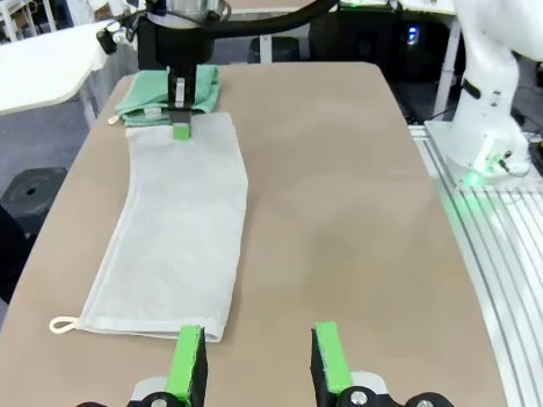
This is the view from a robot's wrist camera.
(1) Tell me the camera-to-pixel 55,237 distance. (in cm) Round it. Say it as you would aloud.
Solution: Fifty-six centimetres.
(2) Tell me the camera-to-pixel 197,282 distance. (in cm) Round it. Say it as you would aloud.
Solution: Fifty centimetres.
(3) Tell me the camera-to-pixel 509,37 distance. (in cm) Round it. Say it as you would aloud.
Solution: Sixty centimetres.
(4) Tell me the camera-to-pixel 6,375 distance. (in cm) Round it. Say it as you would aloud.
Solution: Forty centimetres.
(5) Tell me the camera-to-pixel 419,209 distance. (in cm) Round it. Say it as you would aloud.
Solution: Fifty-eight centimetres.
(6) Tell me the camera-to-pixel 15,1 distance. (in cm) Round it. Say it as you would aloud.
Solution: Two hundred eighty-six centimetres.
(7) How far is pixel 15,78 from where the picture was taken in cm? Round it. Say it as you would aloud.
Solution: One hundred five centimetres.
